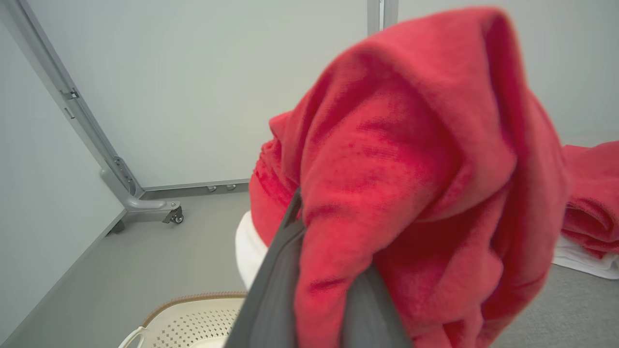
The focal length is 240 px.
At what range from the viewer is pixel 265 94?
0.756 m

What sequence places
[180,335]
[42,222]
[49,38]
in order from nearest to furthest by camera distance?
[180,335] → [42,222] → [49,38]

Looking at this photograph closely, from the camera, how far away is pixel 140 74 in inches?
28.72

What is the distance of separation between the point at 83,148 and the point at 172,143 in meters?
0.259

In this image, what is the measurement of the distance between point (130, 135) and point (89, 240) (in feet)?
1.240

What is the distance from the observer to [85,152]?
2.441 ft

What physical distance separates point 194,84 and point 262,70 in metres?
0.225

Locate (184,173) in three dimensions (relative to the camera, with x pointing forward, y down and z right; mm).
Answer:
(943, 2, -497)

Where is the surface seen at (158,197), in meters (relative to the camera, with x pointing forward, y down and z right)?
(1.028, 0.108, -0.657)

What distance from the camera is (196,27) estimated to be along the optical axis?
0.655 meters

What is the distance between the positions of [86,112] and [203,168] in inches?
16.68

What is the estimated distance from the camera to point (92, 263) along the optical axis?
2.596 ft

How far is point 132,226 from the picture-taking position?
922 millimetres

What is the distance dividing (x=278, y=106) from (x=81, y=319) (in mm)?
839

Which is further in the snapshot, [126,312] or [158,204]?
[158,204]

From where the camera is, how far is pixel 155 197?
3.365ft

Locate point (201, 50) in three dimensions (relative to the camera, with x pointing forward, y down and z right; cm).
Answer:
(68.8, -36.0, -31.5)

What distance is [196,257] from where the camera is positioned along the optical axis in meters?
0.753

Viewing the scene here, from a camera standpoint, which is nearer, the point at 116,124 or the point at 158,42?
the point at 158,42

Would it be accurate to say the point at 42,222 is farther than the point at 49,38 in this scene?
No

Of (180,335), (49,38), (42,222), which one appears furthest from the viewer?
(49,38)

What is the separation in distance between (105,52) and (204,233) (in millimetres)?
649

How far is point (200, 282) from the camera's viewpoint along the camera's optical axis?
678 mm
